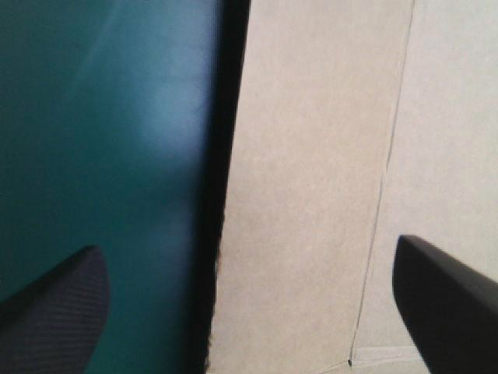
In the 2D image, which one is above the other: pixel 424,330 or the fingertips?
The fingertips appear above pixel 424,330 in the 2D image.
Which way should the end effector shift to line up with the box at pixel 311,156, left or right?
Right, as far as I can tell.
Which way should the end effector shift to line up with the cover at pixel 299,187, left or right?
Right, as far as I can tell.
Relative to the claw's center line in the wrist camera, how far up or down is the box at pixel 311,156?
0.4 cm up.
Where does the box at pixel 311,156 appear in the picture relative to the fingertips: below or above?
In the picture, the box at pixel 311,156 is above the fingertips.
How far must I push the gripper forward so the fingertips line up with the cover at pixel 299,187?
Still 9.0 cm.
